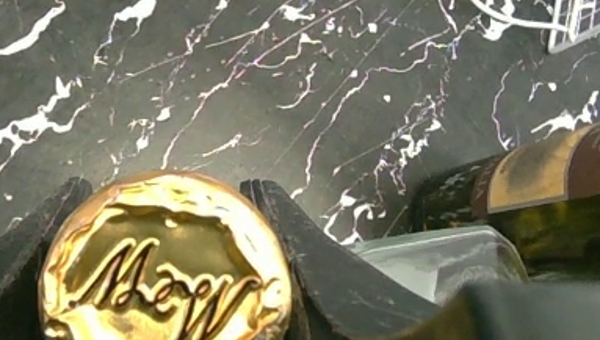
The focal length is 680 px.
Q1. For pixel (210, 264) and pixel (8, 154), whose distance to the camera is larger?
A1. pixel (8, 154)

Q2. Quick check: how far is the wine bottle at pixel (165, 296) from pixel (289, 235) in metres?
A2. around 0.026 m

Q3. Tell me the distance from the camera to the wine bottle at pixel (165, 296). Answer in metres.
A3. around 0.088 m

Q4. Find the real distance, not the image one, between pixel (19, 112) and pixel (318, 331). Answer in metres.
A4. around 0.352 m

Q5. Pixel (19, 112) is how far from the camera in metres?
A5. around 0.375 m

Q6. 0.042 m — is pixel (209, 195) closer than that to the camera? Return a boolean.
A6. false

